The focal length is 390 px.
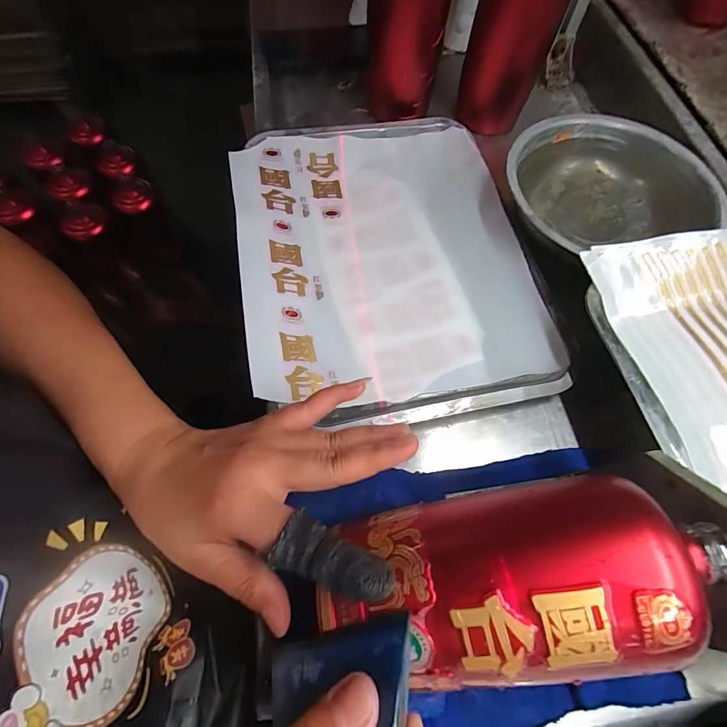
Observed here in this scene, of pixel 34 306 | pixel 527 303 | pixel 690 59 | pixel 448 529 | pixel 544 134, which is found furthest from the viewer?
pixel 690 59

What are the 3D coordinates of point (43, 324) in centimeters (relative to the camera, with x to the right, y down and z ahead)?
(-22.0, -2.7, 26.9)

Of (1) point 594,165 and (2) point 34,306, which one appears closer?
(2) point 34,306

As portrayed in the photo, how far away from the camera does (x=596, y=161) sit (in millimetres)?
418

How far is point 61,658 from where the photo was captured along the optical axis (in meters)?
0.184

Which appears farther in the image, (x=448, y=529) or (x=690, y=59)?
(x=690, y=59)

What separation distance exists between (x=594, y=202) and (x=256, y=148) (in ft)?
1.186

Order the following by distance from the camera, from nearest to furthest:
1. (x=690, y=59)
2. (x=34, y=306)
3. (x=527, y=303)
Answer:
(x=34, y=306)
(x=527, y=303)
(x=690, y=59)

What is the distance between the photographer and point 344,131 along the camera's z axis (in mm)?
443

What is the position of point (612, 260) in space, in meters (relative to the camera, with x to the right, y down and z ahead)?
(0.198, -0.082, 0.310)

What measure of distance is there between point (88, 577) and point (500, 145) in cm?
56.1

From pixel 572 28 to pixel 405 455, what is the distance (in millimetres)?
606

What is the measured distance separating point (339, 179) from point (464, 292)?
0.188 meters

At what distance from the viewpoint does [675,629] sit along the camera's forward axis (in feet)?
0.490

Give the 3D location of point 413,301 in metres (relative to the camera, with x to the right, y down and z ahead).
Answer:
(0.048, -0.058, 0.370)

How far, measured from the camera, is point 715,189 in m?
0.376

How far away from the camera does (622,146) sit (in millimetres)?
414

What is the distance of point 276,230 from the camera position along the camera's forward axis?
14.79 inches

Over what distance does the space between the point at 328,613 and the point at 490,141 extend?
51.0 centimetres

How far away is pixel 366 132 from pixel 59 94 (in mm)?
1593

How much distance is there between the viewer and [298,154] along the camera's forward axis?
42.4 centimetres

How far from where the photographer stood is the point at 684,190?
15.15 inches
